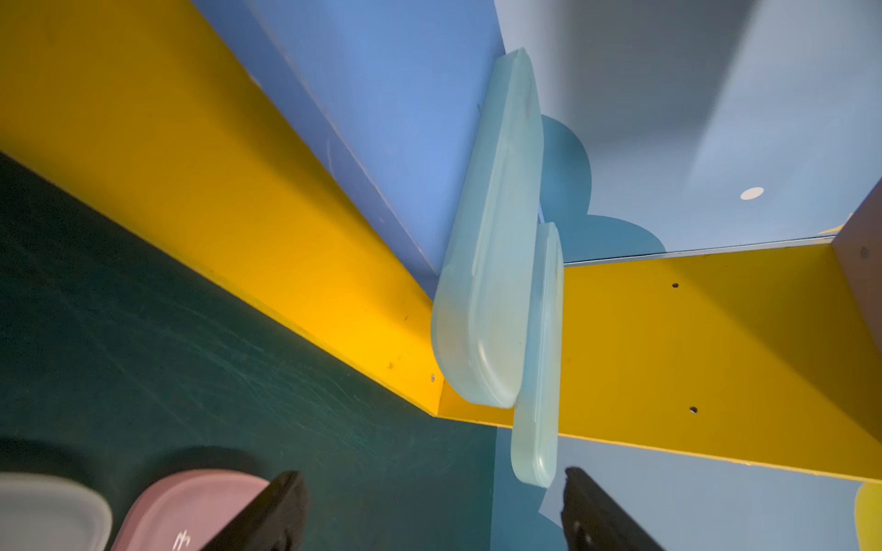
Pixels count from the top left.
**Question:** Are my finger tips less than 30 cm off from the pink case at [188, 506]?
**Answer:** Yes

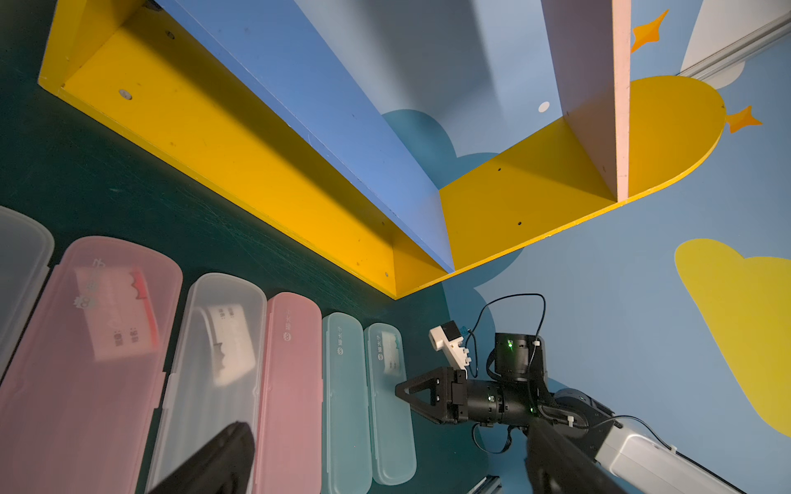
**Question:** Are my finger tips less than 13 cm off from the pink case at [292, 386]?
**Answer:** No

